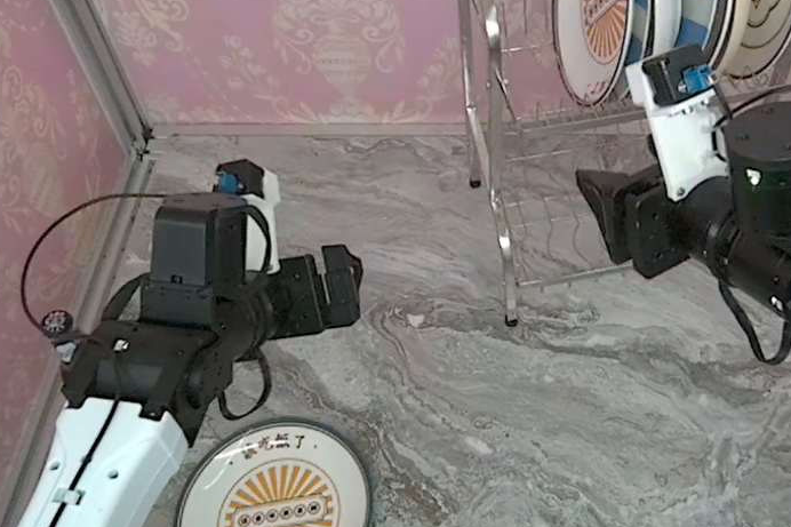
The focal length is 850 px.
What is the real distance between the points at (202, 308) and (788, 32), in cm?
62.3
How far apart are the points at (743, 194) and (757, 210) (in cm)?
1.2
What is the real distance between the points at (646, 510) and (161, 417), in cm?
55.7
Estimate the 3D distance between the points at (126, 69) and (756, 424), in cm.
95.5
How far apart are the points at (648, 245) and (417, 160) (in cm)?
68.4
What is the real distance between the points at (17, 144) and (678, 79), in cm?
82.2
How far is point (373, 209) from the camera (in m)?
1.151
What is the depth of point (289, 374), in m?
0.989
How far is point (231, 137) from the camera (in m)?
1.242
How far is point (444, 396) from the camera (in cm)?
97.3
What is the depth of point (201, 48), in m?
1.167
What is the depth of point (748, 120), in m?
0.467
